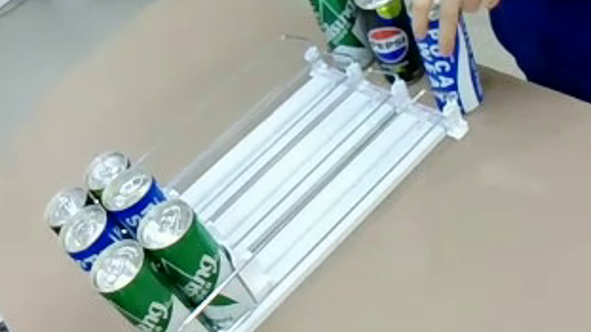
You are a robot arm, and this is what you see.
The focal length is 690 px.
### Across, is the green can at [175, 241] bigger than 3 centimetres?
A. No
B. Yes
B.

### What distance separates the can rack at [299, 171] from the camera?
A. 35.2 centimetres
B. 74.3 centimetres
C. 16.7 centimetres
B.

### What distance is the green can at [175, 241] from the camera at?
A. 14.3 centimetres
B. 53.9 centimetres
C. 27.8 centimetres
B.

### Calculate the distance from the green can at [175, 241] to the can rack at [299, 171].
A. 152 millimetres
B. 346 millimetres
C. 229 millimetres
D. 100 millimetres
C.

